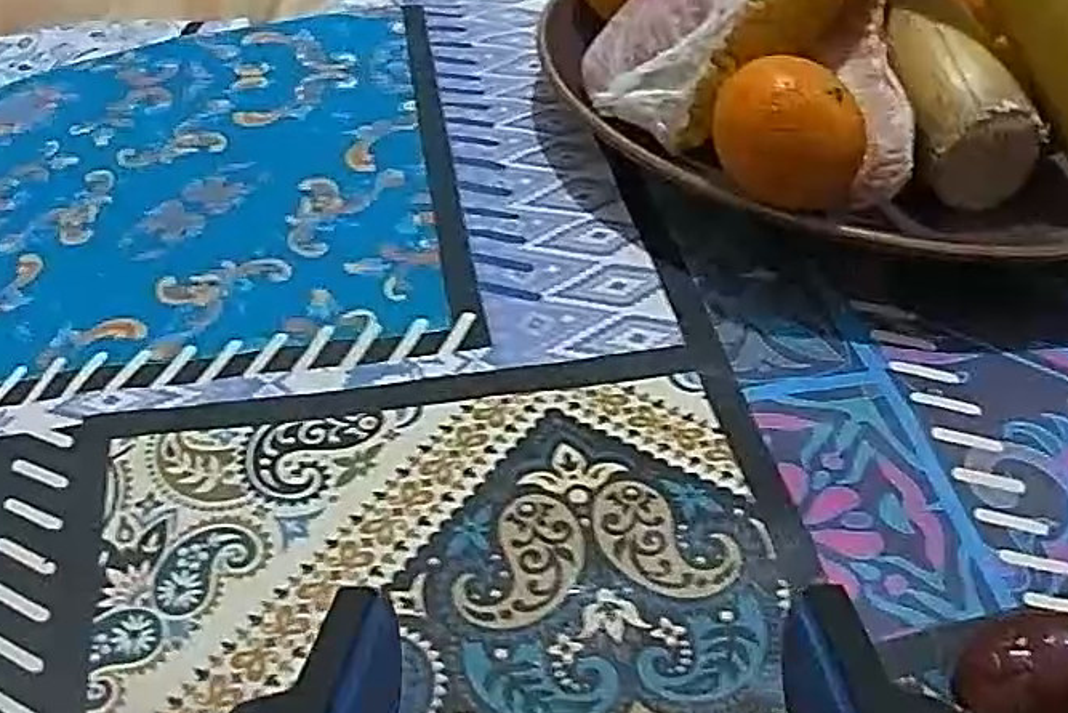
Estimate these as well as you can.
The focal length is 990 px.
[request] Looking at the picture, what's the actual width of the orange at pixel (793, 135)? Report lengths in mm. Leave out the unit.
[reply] 32
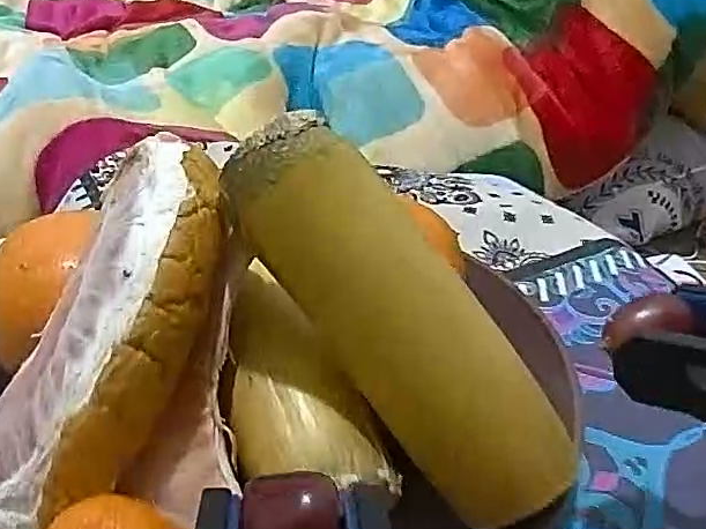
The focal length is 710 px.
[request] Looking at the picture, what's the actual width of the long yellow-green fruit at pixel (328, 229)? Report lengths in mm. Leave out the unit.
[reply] 35
